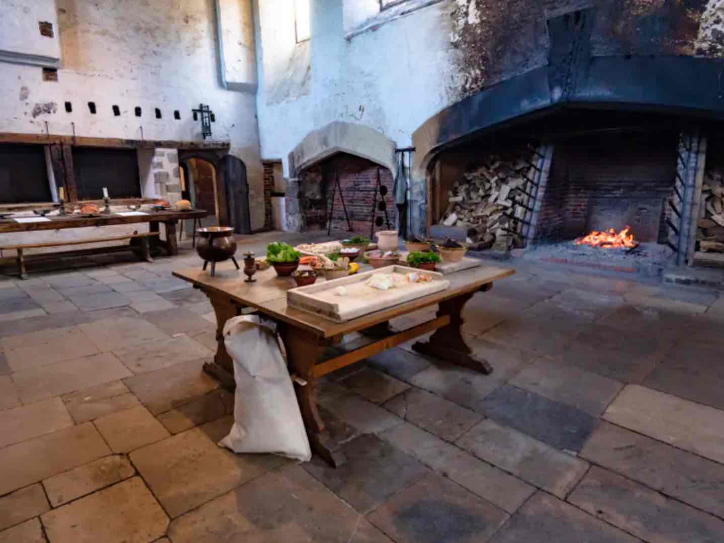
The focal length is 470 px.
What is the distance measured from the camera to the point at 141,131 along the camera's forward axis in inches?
333

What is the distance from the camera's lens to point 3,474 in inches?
85.4

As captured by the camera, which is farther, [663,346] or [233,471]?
[663,346]

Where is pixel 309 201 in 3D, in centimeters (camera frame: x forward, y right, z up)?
(1005, -112, 151)

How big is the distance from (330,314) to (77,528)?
1.29m

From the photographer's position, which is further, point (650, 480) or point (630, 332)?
point (630, 332)

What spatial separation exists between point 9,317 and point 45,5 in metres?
5.35

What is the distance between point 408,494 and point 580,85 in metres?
5.10

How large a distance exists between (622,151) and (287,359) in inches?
243

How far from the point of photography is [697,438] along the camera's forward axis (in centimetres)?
232

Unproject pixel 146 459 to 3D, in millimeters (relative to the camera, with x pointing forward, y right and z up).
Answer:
(2261, -1037, -904)

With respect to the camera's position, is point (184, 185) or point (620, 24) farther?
point (184, 185)

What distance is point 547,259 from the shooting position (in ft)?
20.8

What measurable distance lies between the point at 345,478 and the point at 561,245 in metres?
5.88

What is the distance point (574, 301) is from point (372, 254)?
2.53m

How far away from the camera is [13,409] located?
2760mm

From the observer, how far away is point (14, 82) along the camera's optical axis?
7.17 m

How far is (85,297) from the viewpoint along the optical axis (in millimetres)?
5140

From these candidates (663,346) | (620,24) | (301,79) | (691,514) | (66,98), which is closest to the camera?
(691,514)

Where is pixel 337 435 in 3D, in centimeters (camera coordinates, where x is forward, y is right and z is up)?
(240, -13, -84)

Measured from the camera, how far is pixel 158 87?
8.60m

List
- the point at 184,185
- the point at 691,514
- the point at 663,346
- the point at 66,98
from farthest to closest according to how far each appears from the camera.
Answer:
1. the point at 184,185
2. the point at 66,98
3. the point at 663,346
4. the point at 691,514

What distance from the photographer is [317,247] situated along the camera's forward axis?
364cm
